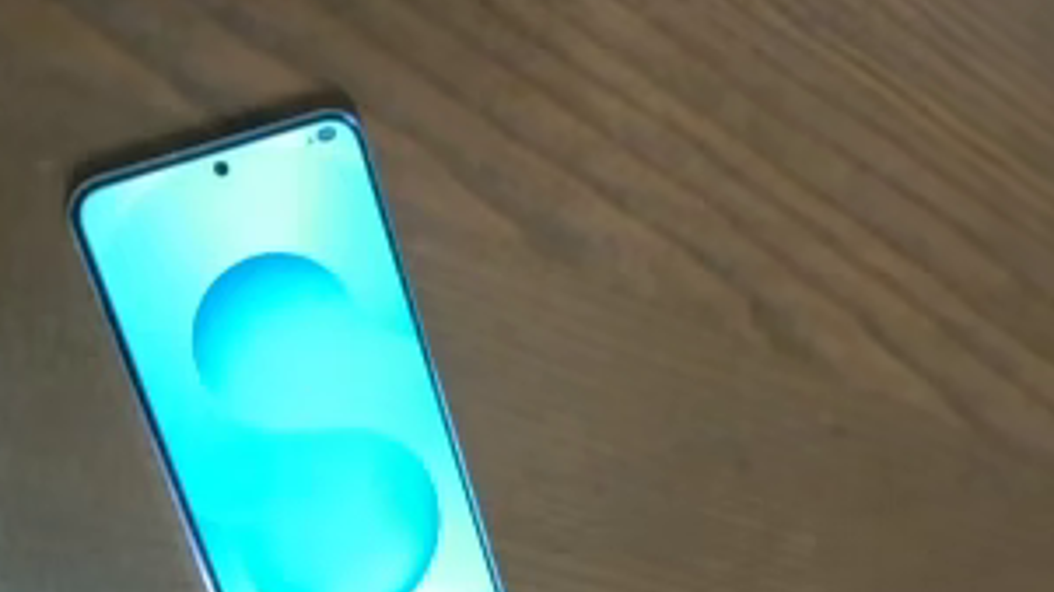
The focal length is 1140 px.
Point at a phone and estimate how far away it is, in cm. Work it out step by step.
Location: (236, 239)
Endpoints: (168, 473), (439, 389)
Span in pixels = √((439 − 168)² + (473 − 389)²) = 284 px
Physical span ≈ 6.8 cm
Depth = focal length × physical span / span in pixels = 1140 × 6.8 / 284 = 27.3 cm
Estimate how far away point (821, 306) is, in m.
0.350
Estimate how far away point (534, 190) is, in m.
0.298
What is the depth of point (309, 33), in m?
0.265
